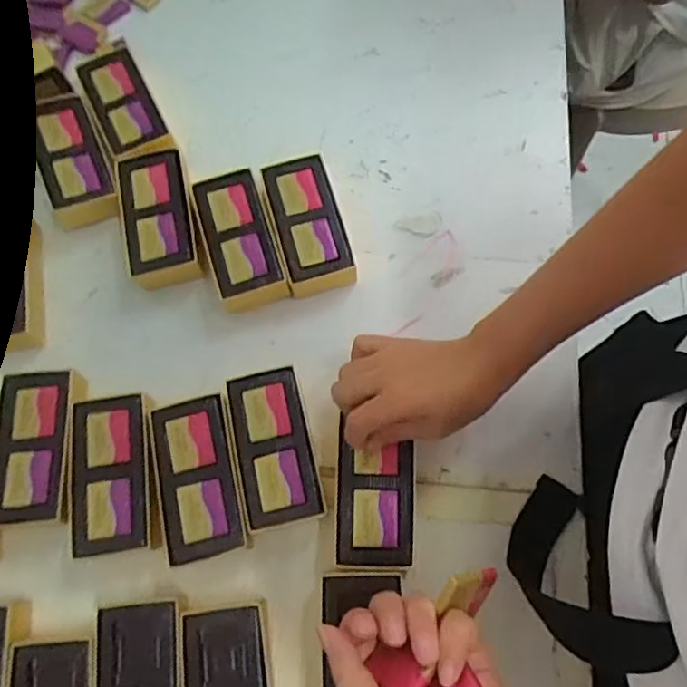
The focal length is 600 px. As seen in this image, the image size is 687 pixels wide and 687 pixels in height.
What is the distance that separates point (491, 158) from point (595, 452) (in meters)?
0.27

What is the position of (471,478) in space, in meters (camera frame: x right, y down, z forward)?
(0.097, 0.103, 0.453)

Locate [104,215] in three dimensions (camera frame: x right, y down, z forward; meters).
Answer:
(-0.206, -0.110, 0.515)

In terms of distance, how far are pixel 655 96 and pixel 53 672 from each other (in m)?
0.96

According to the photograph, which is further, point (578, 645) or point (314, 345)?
point (314, 345)

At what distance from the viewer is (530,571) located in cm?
43.0

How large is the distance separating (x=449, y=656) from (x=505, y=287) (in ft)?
1.00

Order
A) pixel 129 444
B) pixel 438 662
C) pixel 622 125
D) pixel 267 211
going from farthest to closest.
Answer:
pixel 622 125
pixel 267 211
pixel 129 444
pixel 438 662

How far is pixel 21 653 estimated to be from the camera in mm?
397

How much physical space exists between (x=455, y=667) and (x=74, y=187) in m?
0.46

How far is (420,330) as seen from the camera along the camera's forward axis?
1.631 ft

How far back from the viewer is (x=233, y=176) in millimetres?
511

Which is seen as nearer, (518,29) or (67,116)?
(67,116)

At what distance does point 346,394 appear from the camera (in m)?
0.40

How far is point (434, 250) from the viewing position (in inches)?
20.13

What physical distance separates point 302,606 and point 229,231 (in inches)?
11.57

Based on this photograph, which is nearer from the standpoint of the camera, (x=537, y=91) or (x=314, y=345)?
(x=314, y=345)

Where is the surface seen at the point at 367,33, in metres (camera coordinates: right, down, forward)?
(0.024, -0.305, 0.591)

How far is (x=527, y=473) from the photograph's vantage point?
453mm

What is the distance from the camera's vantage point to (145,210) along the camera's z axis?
502 mm

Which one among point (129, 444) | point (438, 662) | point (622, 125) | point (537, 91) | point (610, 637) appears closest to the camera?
point (438, 662)

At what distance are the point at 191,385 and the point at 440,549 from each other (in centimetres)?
23.1

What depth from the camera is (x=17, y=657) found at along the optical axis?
0.40 meters
